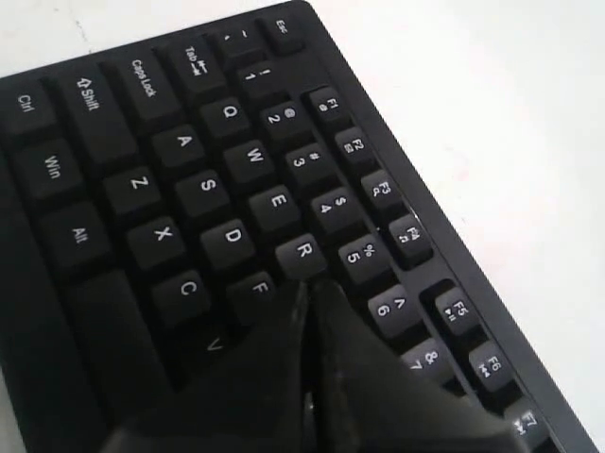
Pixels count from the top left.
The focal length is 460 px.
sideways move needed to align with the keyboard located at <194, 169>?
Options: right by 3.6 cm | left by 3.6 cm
left by 3.6 cm
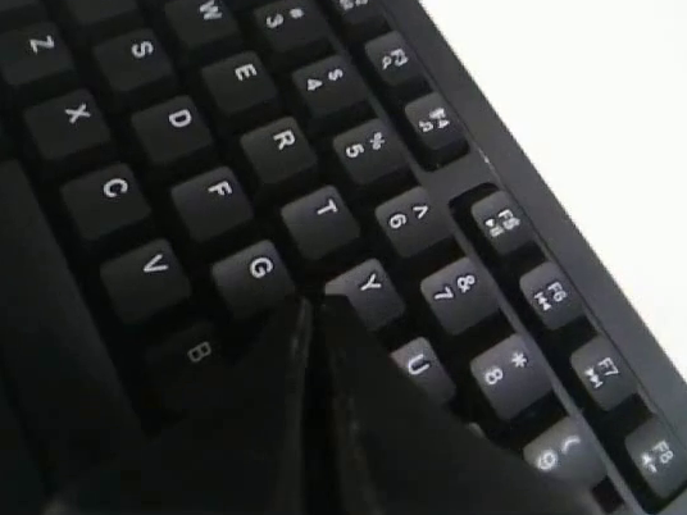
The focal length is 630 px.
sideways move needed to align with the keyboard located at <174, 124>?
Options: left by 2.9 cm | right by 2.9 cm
left by 2.9 cm
